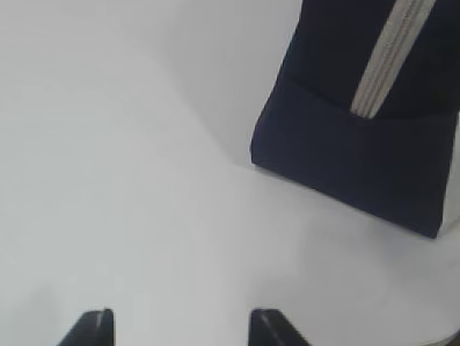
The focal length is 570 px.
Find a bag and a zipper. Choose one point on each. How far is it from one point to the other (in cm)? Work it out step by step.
Bag: at (373, 80), depth ~ 31.5 cm
Zipper: at (401, 28), depth ~ 28.9 cm
Gap across the image ~ 2.1 cm
Depth gap = 31.5 - 28.9 = 2.6 cm
Total distance = sqrt(gap across the image**2 + depth gap**2) = sqrt(2.1**2 + 2.6**2) = 3.3 cm
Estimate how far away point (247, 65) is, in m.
0.494
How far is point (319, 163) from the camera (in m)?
0.382
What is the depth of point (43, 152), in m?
0.446
